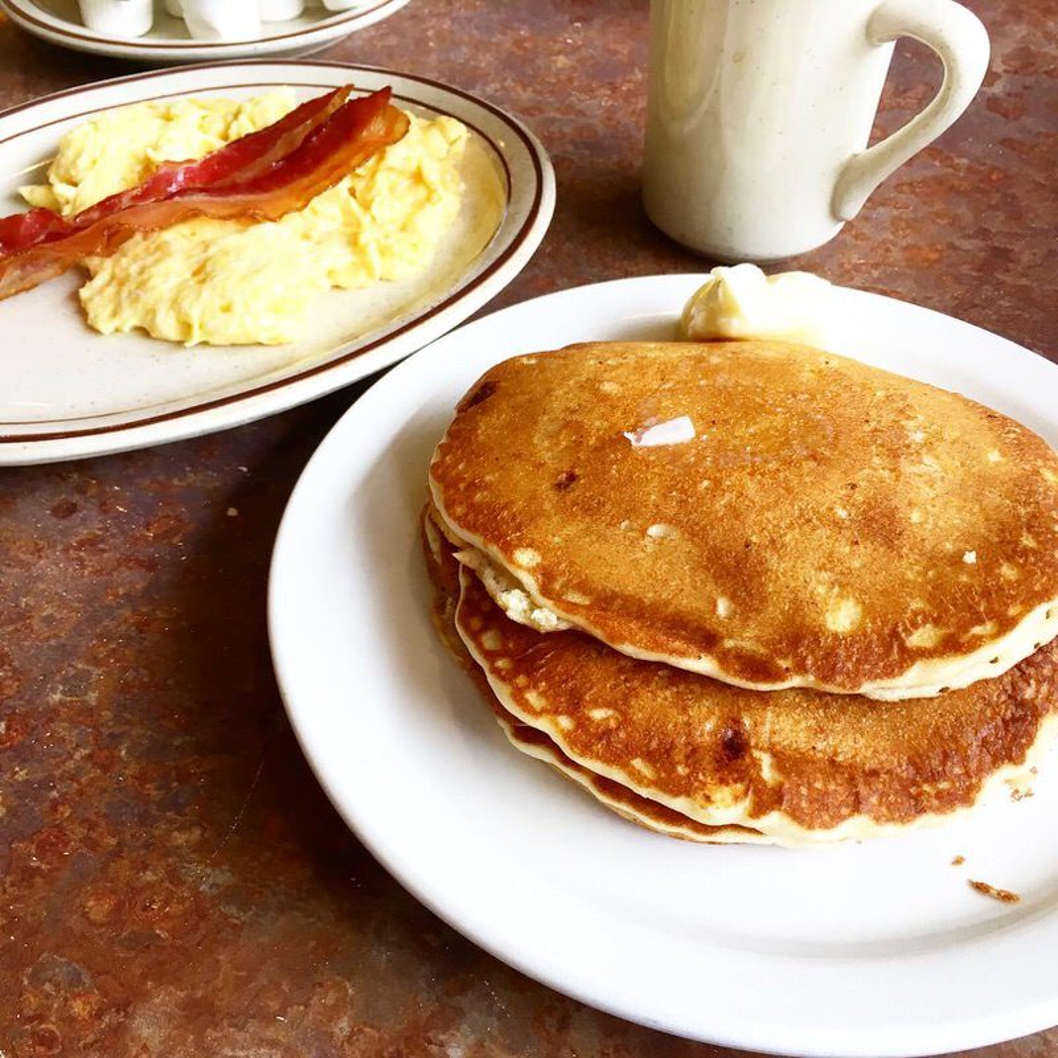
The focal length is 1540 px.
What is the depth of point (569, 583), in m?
0.390
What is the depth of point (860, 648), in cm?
37.5
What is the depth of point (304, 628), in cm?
40.6
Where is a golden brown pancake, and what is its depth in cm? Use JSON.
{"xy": [540, 738], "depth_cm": 38.8}
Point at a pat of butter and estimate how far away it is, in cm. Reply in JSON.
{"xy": [758, 306], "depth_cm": 46.7}
